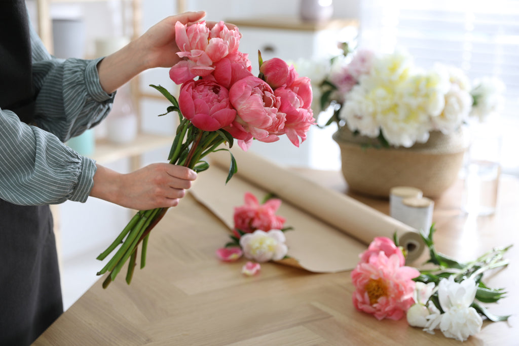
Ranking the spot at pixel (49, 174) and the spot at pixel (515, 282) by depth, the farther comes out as the spot at pixel (515, 282).
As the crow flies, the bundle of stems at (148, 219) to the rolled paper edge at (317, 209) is 0.55 meters.
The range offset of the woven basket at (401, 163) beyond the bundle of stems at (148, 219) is 0.55 meters.
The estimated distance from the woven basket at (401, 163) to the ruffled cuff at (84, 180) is 0.89 meters.
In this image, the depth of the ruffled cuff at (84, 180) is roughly 1.32 meters.
